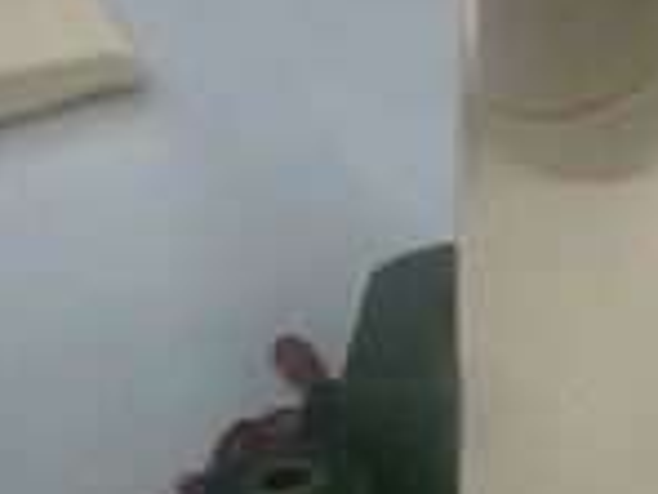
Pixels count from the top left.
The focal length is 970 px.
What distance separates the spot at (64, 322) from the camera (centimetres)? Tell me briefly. The camera sees the spot at (64, 322) at a depth of 22.1 centimetres.
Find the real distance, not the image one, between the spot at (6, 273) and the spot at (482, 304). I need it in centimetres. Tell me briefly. The spot at (6, 273) and the spot at (482, 304) sit about 16.4 centimetres from each other.
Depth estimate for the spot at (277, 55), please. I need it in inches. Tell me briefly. In camera coordinates, the spot at (277, 55) has a depth of 11.2 inches.
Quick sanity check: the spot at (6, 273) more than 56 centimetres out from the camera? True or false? False.
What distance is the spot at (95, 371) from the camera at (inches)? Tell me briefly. The distance between the lens and the spot at (95, 371) is 8.4 inches.
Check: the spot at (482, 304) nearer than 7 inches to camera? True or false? True.
